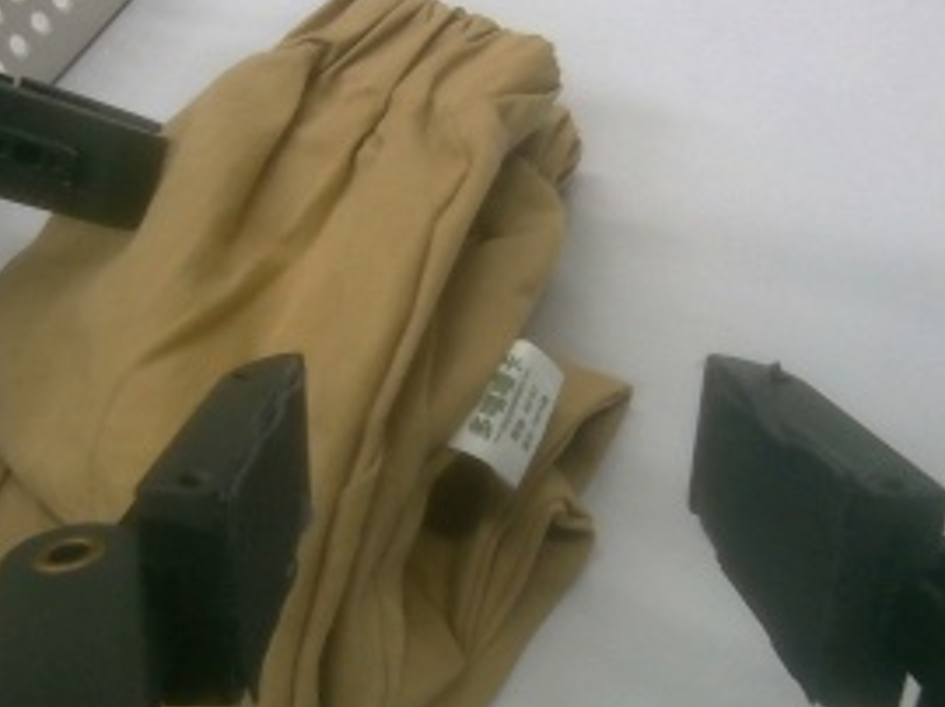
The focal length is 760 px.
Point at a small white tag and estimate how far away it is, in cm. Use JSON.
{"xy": [498, 435], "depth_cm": 14.8}
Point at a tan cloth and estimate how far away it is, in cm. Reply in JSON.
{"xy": [348, 239], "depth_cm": 16.6}
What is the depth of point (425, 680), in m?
0.15
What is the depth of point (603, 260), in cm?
20.1
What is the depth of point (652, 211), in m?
0.20
